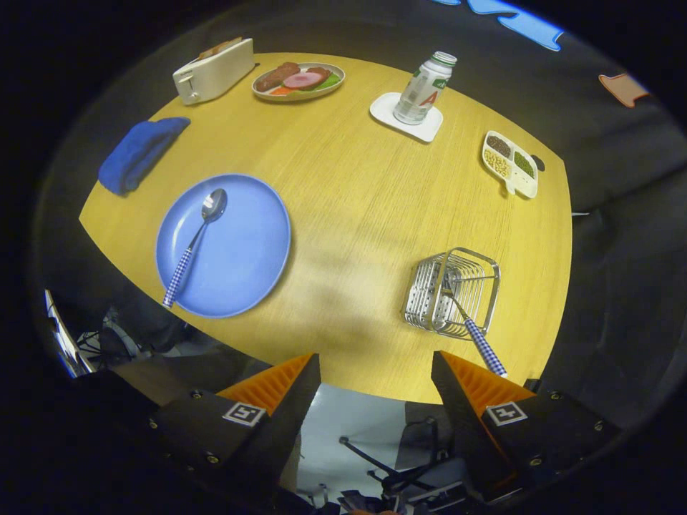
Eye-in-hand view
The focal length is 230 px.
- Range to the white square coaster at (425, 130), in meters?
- 0.364 meters
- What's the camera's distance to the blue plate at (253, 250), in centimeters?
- 29.5 centimeters
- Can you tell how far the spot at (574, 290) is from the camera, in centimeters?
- 37.3 centimeters
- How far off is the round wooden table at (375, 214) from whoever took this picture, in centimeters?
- 32.8 centimeters
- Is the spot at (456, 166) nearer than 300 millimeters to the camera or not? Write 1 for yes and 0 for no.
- 0
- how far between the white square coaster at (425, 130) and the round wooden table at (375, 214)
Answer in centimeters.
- 23.5 centimeters
